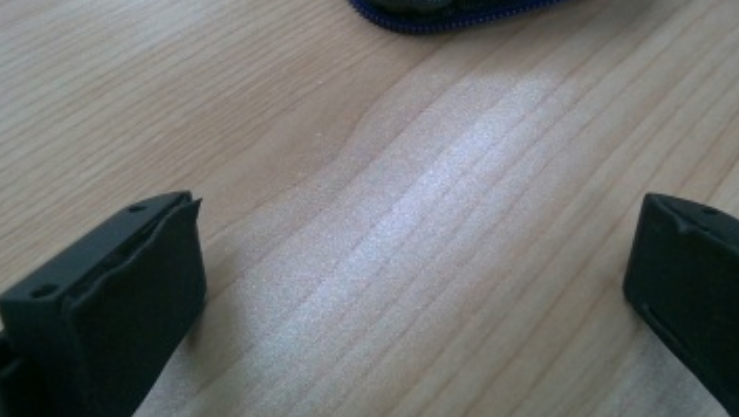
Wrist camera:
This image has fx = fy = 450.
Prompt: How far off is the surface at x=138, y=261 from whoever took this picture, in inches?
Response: The depth is 2.7 in.

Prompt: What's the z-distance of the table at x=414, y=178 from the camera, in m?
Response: Around 0.109 m.

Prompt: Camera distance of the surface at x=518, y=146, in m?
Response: Maybe 0.112 m.

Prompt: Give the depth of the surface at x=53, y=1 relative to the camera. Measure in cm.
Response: The camera is 13.5 cm from the surface at x=53, y=1.

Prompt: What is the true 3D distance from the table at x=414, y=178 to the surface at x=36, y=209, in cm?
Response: Somewhere around 8.9 cm.

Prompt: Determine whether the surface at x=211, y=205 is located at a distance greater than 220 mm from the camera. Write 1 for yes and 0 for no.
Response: 0

